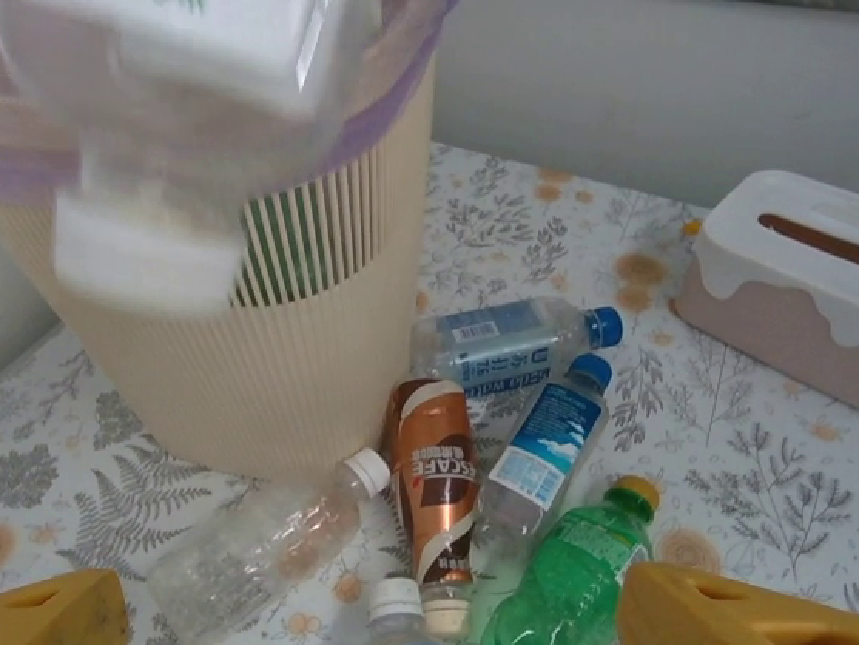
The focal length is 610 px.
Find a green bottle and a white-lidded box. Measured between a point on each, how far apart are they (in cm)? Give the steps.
Green bottle: pixel (548, 636), depth: about 30.7 cm
White-lidded box: pixel (771, 281), depth: about 43.4 cm
Difference in the image plane: about 28.3 cm
Depth difference = 43.4 - 30.7 = 12.7 cm
Distance = sqrt(difference in the image plane^2 + depth difference^2) = sqrt(28.3^2 + 12.7^2) = 31.0 cm
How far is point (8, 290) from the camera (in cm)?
57.2
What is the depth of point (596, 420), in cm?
40.2
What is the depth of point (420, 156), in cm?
30.9
